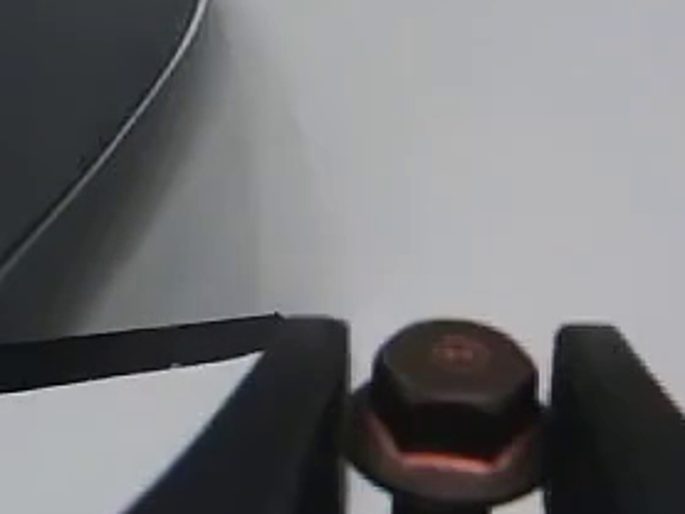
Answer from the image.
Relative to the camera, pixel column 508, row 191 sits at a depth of 0.89 m.
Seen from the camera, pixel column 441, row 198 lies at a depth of 0.93 m.
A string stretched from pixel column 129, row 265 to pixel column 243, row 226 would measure 0.13 m.
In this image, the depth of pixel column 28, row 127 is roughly 0.99 m.
